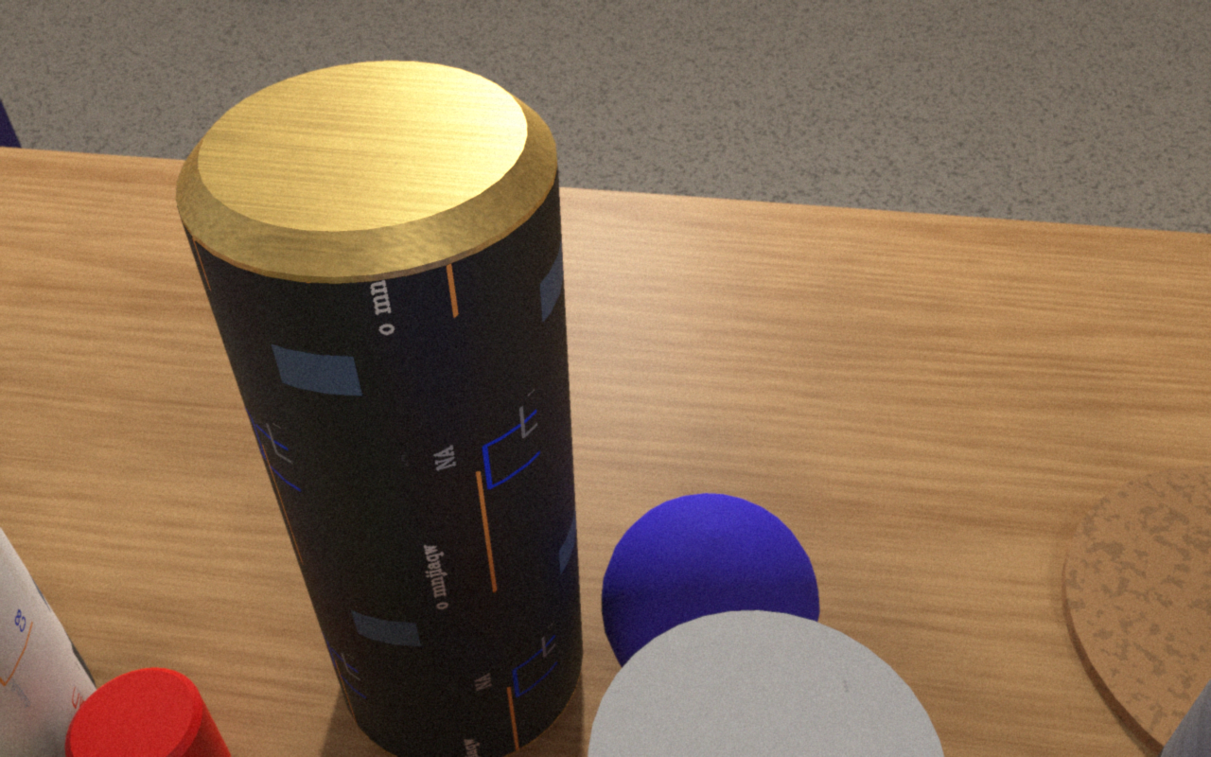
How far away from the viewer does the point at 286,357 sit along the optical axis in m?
0.144

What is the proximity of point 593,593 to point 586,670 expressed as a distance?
0.021 metres

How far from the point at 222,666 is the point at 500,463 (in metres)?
0.116

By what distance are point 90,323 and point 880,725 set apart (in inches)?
11.94

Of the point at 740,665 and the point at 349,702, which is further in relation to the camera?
the point at 349,702

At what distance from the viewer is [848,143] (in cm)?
178.9

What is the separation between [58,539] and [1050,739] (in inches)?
9.32

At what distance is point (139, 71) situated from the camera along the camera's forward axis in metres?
2.011

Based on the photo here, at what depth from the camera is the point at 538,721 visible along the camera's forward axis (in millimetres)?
220

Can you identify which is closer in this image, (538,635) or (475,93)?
(475,93)

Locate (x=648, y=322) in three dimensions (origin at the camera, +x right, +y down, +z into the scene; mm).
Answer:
(13, -17, 327)

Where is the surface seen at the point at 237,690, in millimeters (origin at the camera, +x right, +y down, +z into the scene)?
(-81, 69, 237)

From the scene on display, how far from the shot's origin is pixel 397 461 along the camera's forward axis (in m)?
0.156

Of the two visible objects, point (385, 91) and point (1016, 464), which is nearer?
point (385, 91)

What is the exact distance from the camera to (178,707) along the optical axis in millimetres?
206

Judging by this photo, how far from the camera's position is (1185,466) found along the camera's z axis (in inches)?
11.08

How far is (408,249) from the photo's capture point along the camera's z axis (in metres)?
0.134
